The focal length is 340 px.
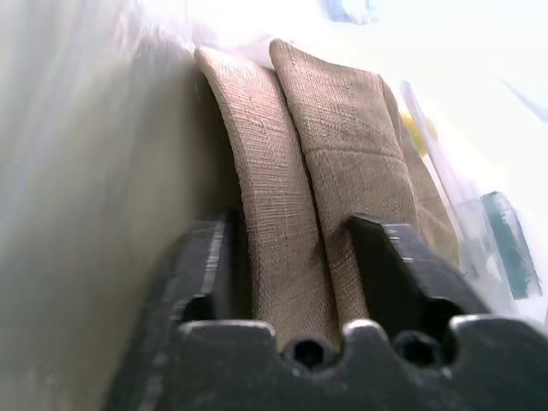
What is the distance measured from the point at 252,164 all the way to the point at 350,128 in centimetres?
5.5

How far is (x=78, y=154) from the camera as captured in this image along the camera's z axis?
3.19 inches

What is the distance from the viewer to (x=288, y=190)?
0.344ft

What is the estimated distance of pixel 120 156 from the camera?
3.54 inches

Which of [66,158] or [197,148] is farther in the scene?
[197,148]

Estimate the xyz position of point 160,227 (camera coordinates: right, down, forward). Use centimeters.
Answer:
(-3.0, 0.6, 9.4)

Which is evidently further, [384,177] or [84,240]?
[384,177]

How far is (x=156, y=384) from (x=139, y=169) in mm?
59

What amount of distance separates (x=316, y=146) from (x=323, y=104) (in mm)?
22

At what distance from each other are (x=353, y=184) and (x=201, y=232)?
6.0 centimetres

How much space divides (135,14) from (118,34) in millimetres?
12

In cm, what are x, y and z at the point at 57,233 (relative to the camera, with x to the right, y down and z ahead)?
(-4.7, 0.6, 7.4)

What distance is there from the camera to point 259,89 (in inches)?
4.50

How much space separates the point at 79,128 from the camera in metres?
0.083

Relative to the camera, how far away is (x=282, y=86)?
12.4 cm

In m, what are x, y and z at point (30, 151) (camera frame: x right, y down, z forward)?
(-0.052, -0.012, 0.073)

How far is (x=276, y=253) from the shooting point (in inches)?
3.68

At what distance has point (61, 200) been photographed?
2.99 inches

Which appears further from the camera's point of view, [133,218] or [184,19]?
[184,19]

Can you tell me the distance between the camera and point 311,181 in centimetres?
11.6

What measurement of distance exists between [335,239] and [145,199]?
0.199 ft
